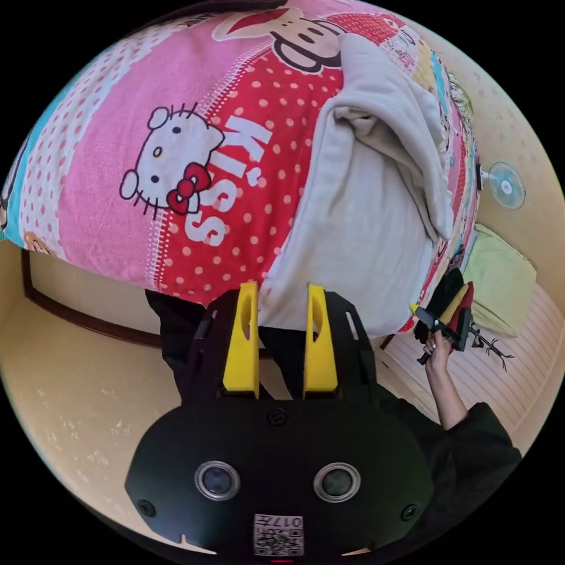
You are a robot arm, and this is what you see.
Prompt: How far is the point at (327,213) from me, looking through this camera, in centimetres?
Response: 14.7 centimetres

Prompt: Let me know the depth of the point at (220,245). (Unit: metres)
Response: 0.122 metres

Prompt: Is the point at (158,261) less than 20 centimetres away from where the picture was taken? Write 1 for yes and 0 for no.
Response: 1

